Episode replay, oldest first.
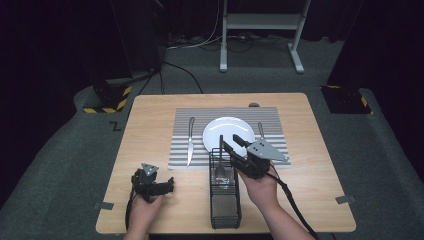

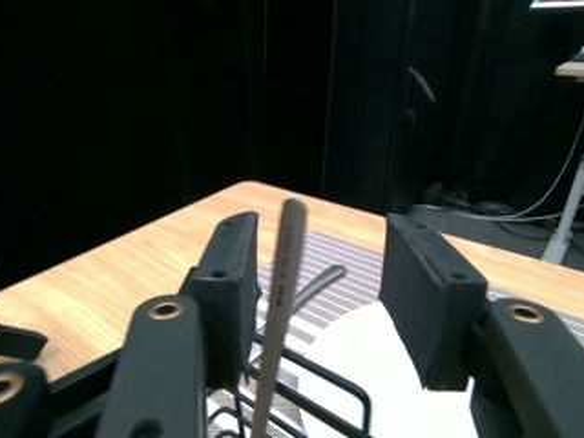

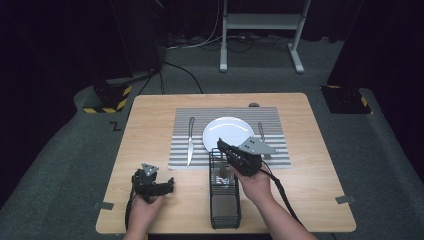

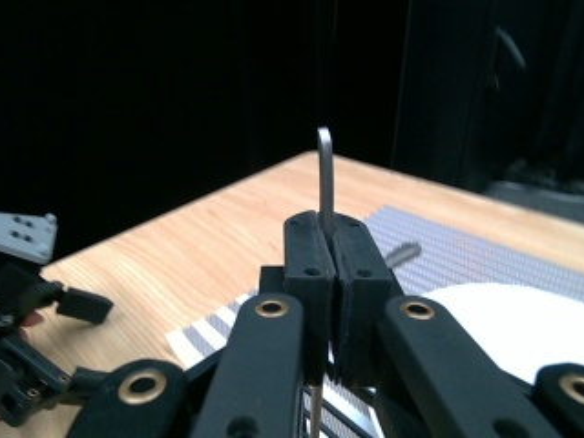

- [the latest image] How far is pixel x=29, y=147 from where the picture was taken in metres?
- 1.00 m
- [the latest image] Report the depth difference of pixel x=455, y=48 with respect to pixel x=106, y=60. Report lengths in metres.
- 0.25 m
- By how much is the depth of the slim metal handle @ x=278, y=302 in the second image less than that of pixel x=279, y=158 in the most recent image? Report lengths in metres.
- 1.46 m
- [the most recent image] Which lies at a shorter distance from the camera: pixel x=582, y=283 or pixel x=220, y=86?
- pixel x=582, y=283
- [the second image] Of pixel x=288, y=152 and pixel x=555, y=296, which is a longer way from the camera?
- pixel x=288, y=152
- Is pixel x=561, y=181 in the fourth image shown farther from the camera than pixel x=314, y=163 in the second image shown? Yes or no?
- yes
